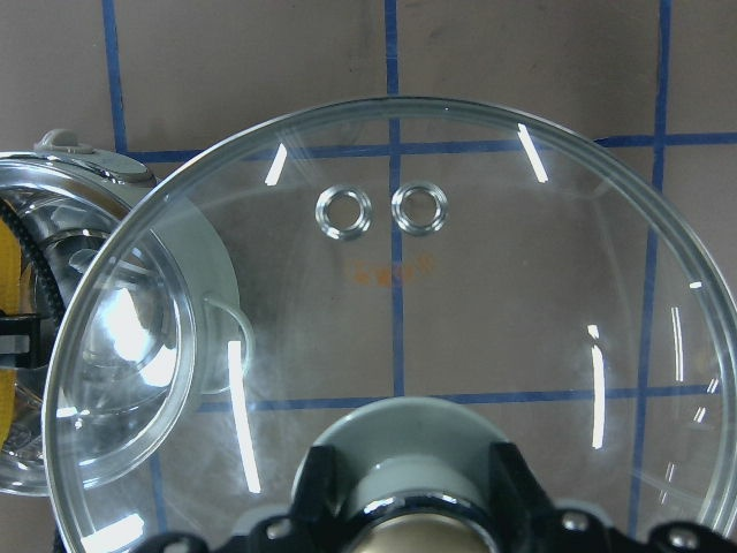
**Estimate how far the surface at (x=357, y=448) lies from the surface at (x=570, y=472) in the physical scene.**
approx. 36.1 cm

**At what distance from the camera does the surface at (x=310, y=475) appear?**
approx. 13.5 cm

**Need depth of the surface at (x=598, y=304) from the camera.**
approx. 47.7 cm

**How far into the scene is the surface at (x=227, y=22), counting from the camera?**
approx. 45.2 cm

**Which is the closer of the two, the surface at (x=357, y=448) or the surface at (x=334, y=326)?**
the surface at (x=357, y=448)

